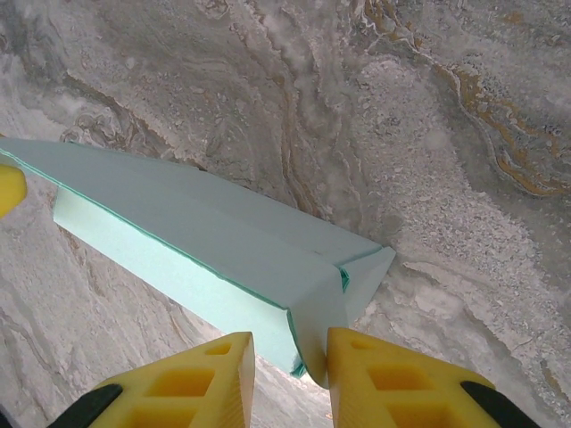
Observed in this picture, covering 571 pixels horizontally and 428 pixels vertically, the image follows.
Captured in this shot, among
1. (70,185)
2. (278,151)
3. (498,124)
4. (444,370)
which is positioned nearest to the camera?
(444,370)

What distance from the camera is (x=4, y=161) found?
163mm

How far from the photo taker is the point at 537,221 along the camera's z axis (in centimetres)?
17.8

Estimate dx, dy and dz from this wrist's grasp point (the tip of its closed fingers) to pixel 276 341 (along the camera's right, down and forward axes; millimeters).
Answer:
(-5, 8, 26)

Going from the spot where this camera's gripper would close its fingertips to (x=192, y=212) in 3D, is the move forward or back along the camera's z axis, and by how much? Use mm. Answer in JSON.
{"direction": "forward", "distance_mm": 33}

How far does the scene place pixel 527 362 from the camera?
0.176 meters

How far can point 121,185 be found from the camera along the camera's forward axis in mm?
137

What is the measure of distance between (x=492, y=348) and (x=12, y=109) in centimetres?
48.6

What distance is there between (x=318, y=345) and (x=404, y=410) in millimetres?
38

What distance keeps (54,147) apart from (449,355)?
22.9cm

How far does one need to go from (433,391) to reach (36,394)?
405 mm

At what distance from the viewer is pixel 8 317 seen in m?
0.355

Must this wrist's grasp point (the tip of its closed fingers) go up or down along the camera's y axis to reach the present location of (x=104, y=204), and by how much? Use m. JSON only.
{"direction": "up", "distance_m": 0.039}

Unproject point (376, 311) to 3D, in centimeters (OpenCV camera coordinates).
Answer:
(5.4, 5.8, 20.8)

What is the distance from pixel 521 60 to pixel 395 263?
129 millimetres

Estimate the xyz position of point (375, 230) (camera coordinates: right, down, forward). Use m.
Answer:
(0.054, 0.010, 0.211)

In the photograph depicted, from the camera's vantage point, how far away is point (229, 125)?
0.259 metres

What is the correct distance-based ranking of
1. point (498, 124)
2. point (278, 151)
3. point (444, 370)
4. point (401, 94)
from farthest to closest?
1. point (278, 151)
2. point (401, 94)
3. point (498, 124)
4. point (444, 370)

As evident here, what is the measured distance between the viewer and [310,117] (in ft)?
0.764

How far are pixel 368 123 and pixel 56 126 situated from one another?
30.7cm

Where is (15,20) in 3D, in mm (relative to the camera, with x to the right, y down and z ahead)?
(-298, -213, 381)

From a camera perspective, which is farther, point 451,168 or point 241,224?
point 451,168

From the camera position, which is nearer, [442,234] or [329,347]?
[329,347]

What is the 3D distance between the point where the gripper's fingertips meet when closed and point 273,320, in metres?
0.024

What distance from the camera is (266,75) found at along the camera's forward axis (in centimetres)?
24.8

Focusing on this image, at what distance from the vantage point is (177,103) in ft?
0.920

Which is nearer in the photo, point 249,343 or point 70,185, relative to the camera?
point 249,343
